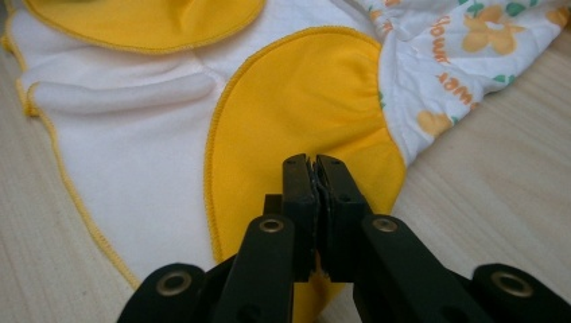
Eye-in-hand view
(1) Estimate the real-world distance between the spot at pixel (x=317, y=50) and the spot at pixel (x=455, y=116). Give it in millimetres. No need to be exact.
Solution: 67 mm
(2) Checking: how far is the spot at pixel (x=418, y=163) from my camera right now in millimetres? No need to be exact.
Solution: 122 mm
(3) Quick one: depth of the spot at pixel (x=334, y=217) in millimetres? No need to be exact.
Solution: 73 mm
